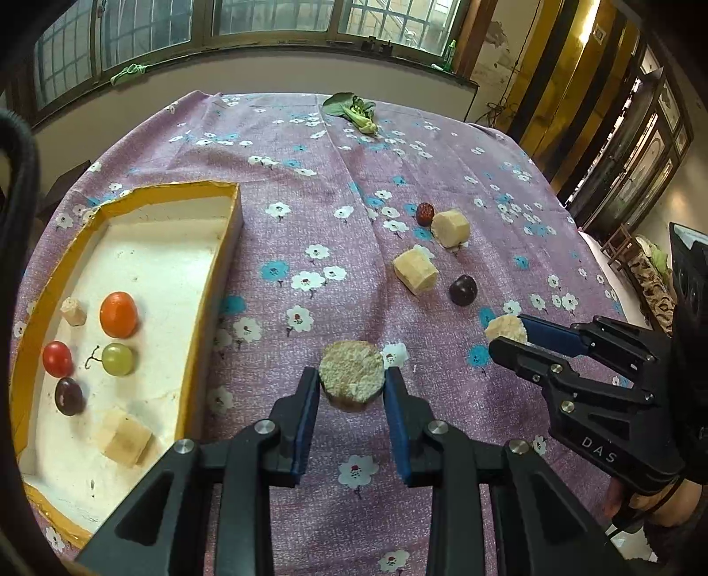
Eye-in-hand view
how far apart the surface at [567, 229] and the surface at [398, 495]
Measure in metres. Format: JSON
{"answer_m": 0.518}
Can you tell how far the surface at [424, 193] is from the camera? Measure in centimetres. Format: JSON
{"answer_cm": 32.4}
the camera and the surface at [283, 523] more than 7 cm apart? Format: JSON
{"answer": true}
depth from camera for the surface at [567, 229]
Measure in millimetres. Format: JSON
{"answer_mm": 375}
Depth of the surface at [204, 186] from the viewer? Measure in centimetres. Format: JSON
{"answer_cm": 20.8}
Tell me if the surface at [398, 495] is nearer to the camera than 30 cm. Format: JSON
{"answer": true}
